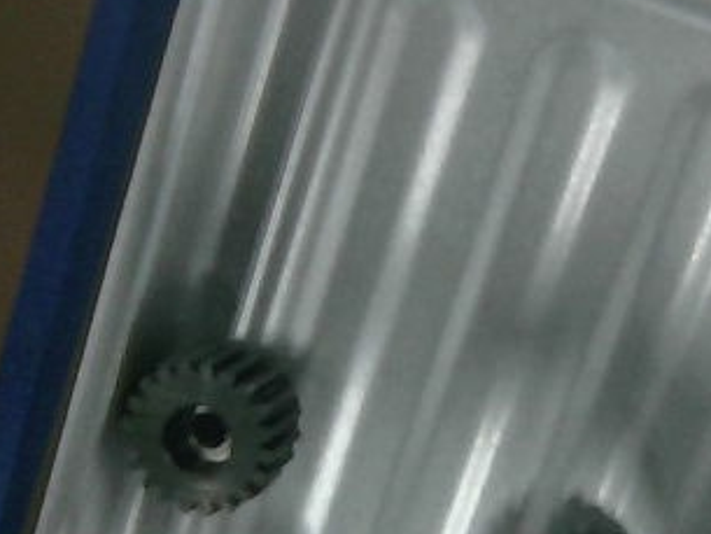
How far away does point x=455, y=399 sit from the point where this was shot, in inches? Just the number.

6.0

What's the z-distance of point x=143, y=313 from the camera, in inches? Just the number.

6.0

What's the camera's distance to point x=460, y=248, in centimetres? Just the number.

14.8

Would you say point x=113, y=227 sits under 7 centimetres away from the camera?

no

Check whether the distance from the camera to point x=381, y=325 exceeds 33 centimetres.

no

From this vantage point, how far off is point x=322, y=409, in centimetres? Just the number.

15.5

